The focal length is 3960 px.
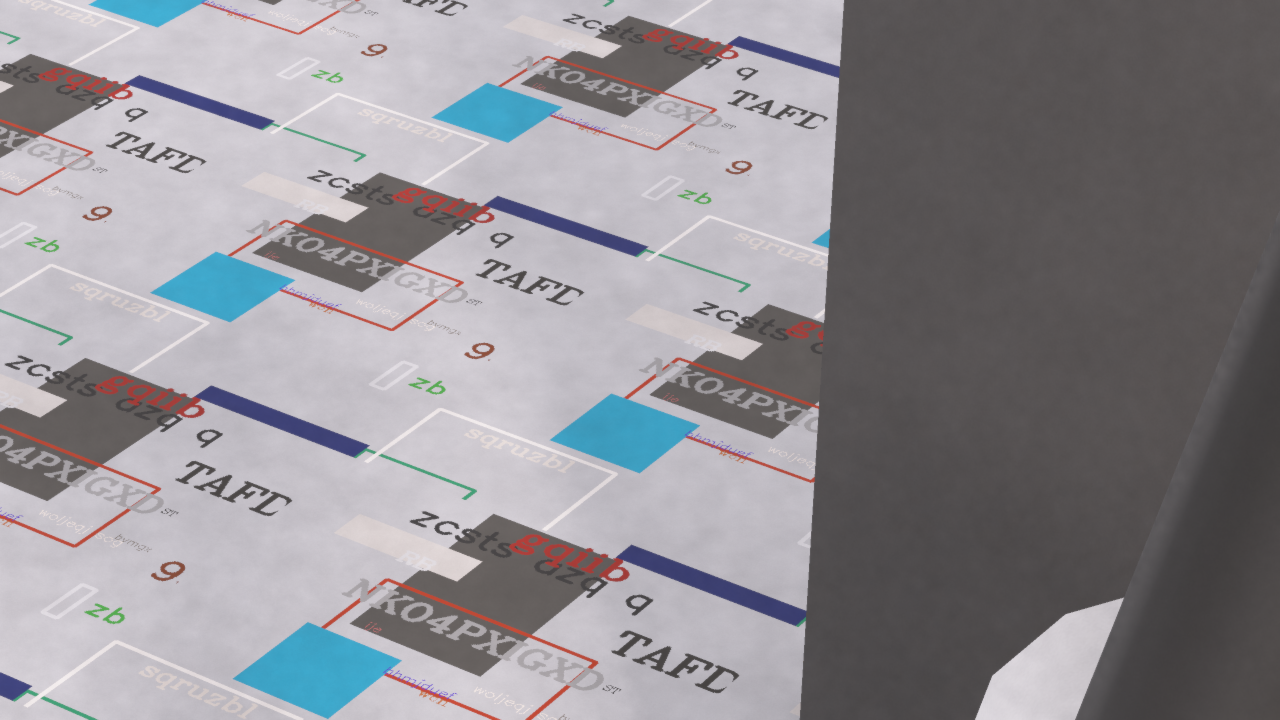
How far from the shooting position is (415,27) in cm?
326.9

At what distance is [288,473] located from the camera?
2.663 m

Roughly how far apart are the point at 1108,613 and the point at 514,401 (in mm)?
1958

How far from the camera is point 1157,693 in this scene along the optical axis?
0.729 m

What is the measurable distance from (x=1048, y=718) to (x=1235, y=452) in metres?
0.097

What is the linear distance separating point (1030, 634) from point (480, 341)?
1040 mm

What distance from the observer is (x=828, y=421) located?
185.2 cm

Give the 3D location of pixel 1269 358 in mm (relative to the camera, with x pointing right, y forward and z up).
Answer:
(111, 697, 0)

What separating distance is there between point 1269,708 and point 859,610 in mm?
1180

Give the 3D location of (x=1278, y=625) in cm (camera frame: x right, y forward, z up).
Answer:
(11.4, 70.5, -4.7)

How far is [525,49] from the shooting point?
323.9 cm

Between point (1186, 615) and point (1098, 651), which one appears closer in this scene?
point (1186, 615)

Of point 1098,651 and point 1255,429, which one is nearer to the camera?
point 1255,429

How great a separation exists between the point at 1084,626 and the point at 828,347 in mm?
1031

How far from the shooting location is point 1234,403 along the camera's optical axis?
0.707 m

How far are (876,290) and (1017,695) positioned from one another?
1.006m

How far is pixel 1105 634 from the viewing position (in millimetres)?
798

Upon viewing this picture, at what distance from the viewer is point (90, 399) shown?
8.986ft

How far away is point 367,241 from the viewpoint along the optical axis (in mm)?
2948

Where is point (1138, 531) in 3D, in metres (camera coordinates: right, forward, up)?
(0.224, 1.778, -0.077)
